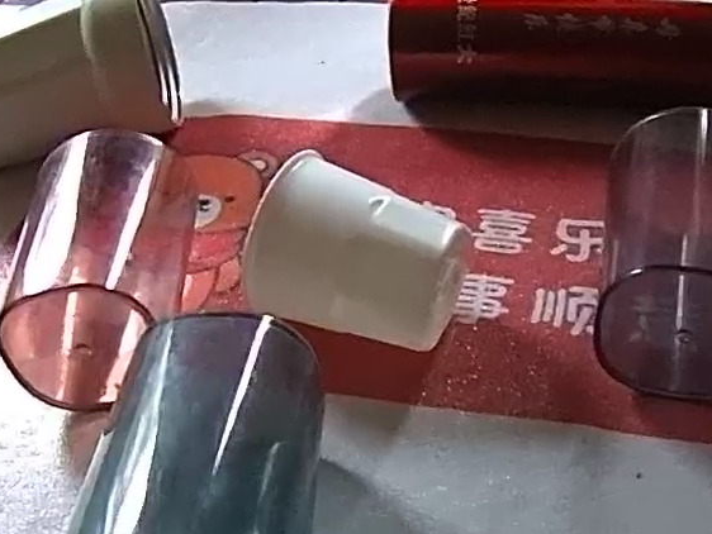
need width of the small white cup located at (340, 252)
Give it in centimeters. 5.3 cm
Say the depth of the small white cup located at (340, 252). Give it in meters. 0.318 m
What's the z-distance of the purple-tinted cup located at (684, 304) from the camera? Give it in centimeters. 29.7 cm
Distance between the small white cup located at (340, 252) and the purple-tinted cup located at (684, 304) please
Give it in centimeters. 11.6 cm
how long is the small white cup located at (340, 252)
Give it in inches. 2.9 in
